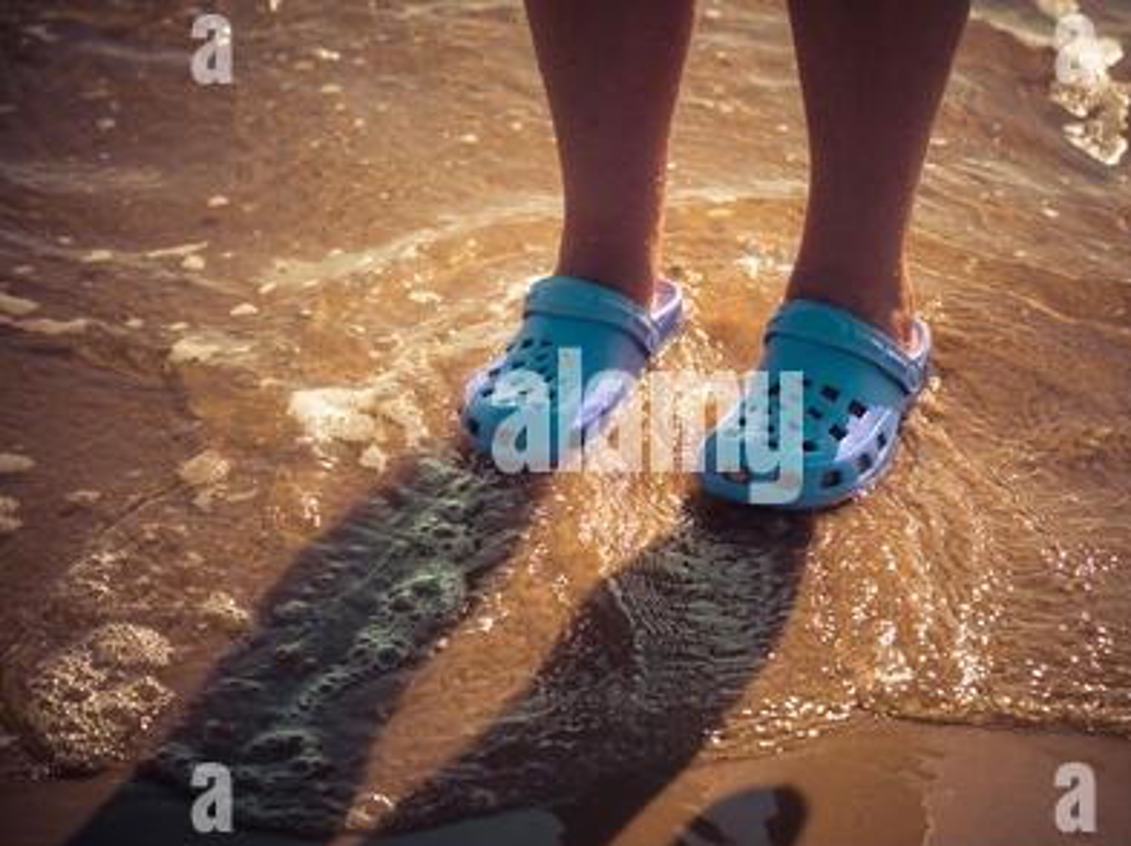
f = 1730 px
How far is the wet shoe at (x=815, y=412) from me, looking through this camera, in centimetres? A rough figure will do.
139

